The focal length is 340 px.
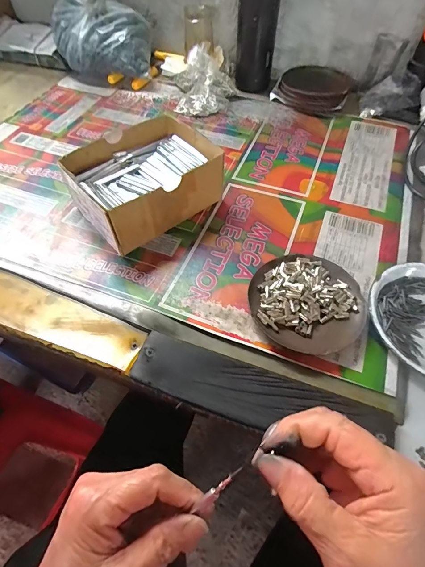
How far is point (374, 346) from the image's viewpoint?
32.8cm

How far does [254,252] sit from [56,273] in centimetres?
22.4

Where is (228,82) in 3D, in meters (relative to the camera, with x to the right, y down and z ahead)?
(0.028, -0.349, 0.585)

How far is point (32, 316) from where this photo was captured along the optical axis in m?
0.342

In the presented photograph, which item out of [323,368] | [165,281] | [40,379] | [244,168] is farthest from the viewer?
[40,379]

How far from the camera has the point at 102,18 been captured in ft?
1.878

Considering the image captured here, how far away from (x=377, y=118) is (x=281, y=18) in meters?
0.235

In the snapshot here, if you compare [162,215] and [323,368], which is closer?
[323,368]

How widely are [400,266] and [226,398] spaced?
0.238 m

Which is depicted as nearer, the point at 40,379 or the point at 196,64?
the point at 196,64

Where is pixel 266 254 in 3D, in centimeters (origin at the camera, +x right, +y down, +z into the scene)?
(6.4, -3.4, 39.4)

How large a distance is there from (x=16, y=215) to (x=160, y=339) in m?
0.266

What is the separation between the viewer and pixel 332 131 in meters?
0.543

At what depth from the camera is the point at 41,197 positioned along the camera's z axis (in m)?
0.447

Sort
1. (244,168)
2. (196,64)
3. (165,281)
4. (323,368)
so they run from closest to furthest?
1. (323,368)
2. (165,281)
3. (244,168)
4. (196,64)

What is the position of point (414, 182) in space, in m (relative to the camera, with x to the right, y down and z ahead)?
(0.282, -0.142, 0.471)

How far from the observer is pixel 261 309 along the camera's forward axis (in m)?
0.333

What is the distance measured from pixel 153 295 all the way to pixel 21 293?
5.55 inches

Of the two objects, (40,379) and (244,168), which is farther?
(40,379)

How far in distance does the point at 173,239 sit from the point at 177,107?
295mm

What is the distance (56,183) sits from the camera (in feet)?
1.556

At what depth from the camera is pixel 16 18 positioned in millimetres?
715

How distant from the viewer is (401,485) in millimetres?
157
